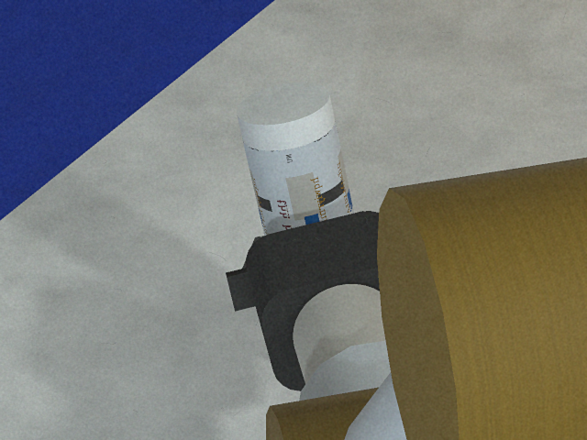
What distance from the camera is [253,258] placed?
1.008 m

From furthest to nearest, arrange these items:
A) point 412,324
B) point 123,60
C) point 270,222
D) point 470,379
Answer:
point 123,60
point 270,222
point 412,324
point 470,379

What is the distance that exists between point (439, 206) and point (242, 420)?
1.877 feet

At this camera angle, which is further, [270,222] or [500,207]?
[270,222]

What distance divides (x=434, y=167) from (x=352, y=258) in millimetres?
331

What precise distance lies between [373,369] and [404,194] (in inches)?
12.84

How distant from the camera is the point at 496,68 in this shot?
139.6 centimetres

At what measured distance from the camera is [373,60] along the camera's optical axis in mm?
1412

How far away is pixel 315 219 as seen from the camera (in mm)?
1047

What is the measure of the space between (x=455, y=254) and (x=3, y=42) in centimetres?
274.9

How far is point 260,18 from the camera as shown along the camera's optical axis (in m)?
1.469

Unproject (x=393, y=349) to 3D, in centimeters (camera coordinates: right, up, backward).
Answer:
(3.0, -3.9, -60.3)

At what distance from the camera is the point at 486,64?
4.595ft

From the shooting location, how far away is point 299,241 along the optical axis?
3.292ft

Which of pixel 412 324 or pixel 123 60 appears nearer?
pixel 412 324

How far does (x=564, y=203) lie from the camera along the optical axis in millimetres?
544

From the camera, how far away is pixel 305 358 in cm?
93.7

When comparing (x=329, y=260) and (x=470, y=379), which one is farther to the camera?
(x=329, y=260)

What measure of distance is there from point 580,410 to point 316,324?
0.417 meters

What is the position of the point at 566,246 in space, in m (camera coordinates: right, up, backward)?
(0.073, -0.007, -0.534)

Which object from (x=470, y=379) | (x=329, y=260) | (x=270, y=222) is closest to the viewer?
(x=470, y=379)

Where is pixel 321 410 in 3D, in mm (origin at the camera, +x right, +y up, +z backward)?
(12, -79, -826)

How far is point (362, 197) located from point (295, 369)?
0.307 meters
